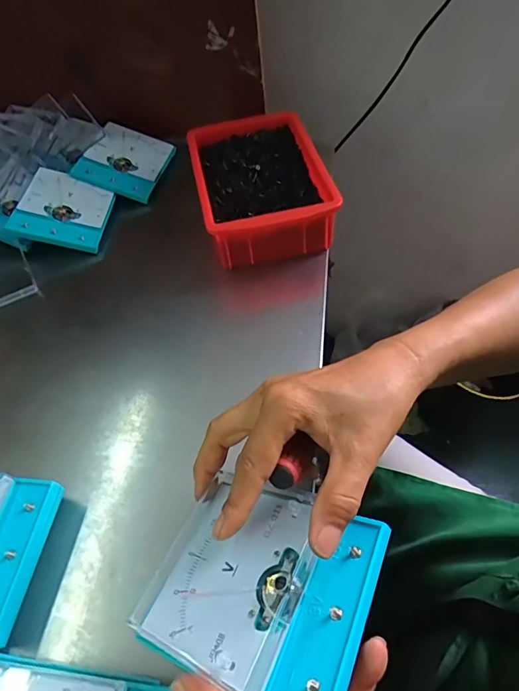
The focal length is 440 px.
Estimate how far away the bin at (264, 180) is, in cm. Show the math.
Edges: (251, 116), (280, 260)
Physical size ~ 16.7 cm
Size in pixels = sqrt((280 - 251)**2 + (260 - 116)**2) = 147 px
Depth = focal length * physical size / size in pixels = 440 * 16.7 / 147 = 50.0 cm
